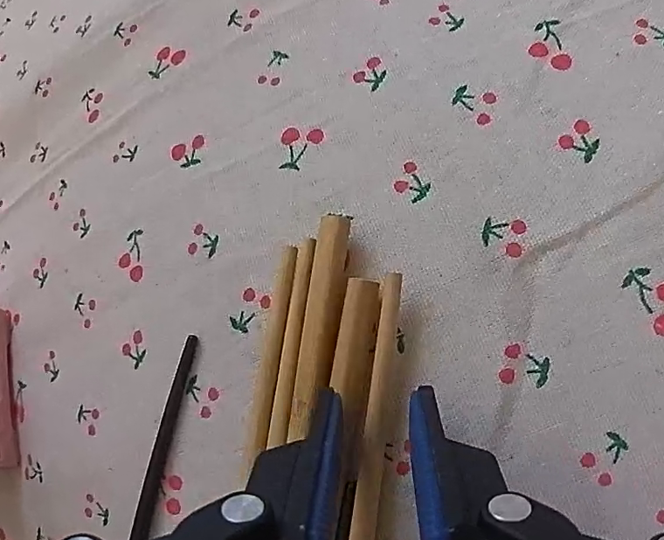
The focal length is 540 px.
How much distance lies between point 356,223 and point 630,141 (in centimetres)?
7.9

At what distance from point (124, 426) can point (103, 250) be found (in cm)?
6.4

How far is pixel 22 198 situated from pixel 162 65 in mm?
92

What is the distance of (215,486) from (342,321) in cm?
6.5

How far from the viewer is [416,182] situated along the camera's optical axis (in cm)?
14.5

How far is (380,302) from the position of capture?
0.454 feet

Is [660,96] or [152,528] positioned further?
[152,528]

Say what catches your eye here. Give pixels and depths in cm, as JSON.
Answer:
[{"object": "dark chopstick", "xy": [164, 432], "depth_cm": 15.8}]

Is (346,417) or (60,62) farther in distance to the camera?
(60,62)

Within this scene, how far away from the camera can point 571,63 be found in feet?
0.440

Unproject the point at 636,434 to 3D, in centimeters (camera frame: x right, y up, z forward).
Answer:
(7.2, -4.0, 11.0)

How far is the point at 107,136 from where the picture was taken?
199mm

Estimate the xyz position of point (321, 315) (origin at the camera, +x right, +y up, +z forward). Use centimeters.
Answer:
(-0.3, -1.2, 14.0)

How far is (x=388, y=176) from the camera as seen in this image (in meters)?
0.149

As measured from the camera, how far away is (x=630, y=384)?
0.113 m

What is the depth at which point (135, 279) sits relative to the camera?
0.583 ft

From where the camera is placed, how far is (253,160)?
16.8 centimetres

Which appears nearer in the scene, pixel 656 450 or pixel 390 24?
pixel 656 450
